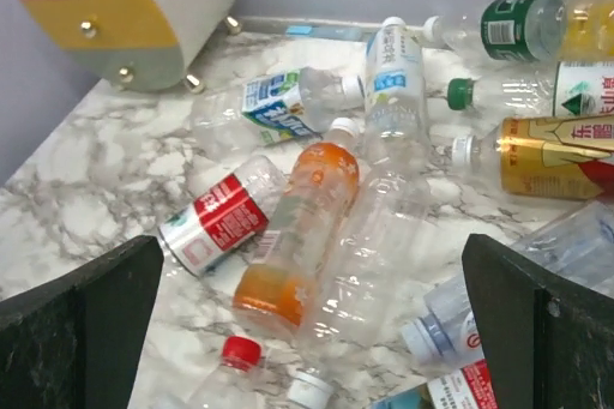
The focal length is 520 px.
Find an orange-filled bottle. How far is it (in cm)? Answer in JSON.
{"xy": [277, 284], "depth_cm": 42.4}
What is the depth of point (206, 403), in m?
0.446
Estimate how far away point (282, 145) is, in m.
0.609
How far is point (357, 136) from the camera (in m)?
0.534
